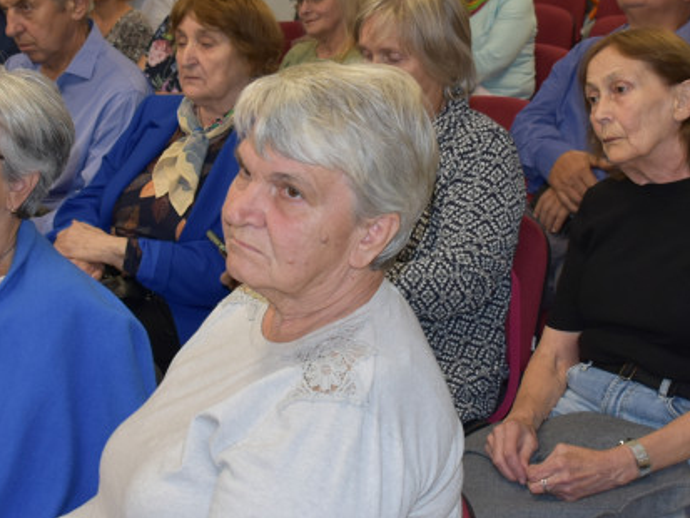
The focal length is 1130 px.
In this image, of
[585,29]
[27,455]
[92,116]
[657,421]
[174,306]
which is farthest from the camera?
[585,29]

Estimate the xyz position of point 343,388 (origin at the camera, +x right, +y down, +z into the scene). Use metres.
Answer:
(0.00, 0.14, 1.20)

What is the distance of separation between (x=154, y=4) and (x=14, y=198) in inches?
150

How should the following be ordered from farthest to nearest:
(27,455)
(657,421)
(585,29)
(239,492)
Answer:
(585,29) > (657,421) > (27,455) > (239,492)

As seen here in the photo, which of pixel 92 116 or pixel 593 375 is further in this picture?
pixel 92 116

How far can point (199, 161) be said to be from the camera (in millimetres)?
2581

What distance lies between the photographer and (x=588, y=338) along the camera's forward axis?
2.10m

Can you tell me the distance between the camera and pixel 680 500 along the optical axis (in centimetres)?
179

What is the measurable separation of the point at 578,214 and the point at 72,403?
1.02 m

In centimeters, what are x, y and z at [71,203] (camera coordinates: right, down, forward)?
(-70, -14, 289)

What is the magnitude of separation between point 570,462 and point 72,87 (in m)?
2.04

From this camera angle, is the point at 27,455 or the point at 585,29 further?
the point at 585,29

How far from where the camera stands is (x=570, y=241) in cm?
215

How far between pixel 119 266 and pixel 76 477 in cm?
77

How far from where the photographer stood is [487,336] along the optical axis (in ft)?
7.19

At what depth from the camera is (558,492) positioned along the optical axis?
5.96ft

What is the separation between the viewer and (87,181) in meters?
3.12

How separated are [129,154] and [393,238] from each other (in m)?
1.58

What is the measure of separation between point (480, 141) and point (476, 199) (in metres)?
0.16

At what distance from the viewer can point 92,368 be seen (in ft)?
5.58

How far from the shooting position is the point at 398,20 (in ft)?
8.02

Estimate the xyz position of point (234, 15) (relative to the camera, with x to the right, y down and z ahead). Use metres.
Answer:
(-0.26, -0.57, 2.64)

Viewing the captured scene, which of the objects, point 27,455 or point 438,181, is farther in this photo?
point 438,181
